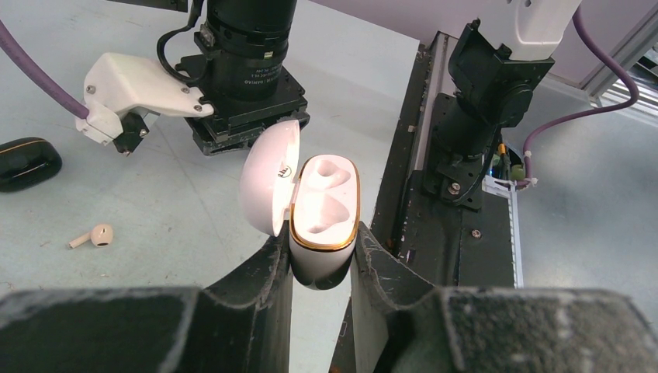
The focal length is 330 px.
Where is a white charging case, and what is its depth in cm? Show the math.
Pixel: (318, 196)
Edge pixels: (257, 140), (351, 252)
Size in the image = sqrt((351 - 257)**2 + (252 - 140)**2) = 146 px
True size ~ 4.8 cm
Depth = focal length * true size / size in the image = 330 * 4.8 / 146 = 10.8 cm
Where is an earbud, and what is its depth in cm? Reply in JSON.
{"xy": [102, 235], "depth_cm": 26.2}
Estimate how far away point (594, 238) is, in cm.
39.0
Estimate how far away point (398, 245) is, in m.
0.328
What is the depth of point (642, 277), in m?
0.369
